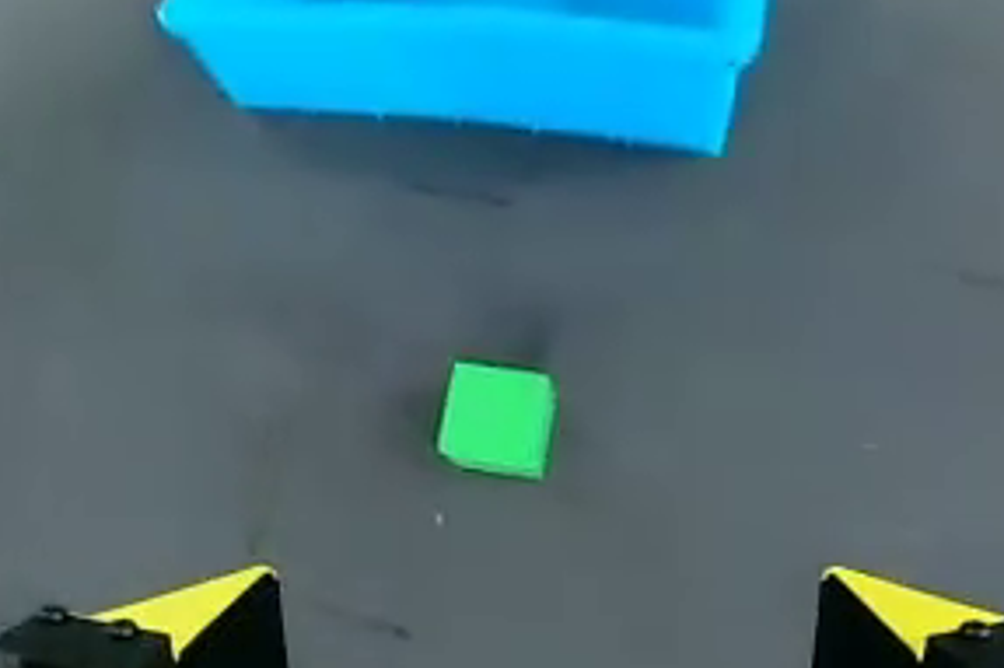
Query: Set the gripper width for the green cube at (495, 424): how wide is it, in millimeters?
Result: Approx. 34 millimeters.
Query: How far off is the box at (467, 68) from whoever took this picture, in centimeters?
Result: Approx. 25.1 centimeters.
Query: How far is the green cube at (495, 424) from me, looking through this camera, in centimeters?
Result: Approx. 21.7 centimeters.
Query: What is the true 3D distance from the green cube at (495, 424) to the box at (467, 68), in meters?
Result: Approx. 0.126 meters.
